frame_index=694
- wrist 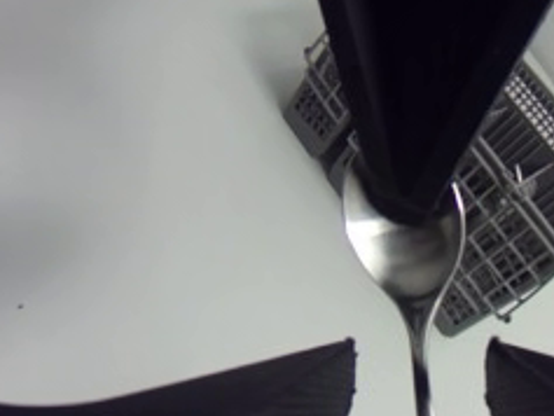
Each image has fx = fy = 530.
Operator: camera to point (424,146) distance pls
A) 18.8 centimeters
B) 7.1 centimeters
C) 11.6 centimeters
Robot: C) 11.6 centimeters
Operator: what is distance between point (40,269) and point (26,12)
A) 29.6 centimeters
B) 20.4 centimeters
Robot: B) 20.4 centimeters
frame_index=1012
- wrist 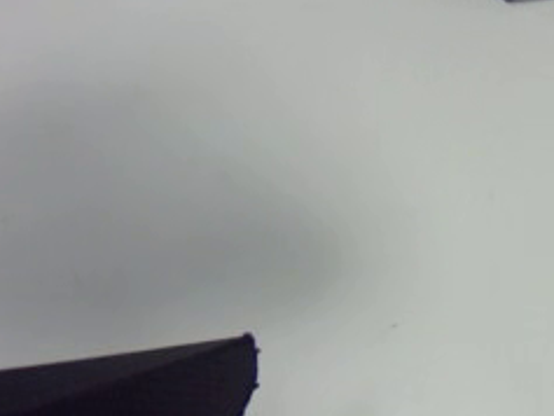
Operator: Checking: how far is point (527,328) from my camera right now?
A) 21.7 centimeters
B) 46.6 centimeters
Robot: A) 21.7 centimeters
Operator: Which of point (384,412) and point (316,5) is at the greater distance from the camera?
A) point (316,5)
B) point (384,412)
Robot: A) point (316,5)
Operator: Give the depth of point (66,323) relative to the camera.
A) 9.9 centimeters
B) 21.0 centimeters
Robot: B) 21.0 centimeters
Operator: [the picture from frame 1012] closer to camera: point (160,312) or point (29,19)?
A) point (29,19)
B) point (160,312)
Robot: B) point (160,312)
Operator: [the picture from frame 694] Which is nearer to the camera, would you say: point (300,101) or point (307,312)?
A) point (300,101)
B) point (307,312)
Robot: B) point (307,312)
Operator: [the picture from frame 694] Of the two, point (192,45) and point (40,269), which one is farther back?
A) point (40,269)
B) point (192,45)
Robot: B) point (192,45)
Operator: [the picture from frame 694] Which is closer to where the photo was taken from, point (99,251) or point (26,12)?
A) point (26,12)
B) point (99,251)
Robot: B) point (99,251)
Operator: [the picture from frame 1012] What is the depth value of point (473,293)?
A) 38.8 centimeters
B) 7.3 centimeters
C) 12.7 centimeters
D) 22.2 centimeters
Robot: D) 22.2 centimeters
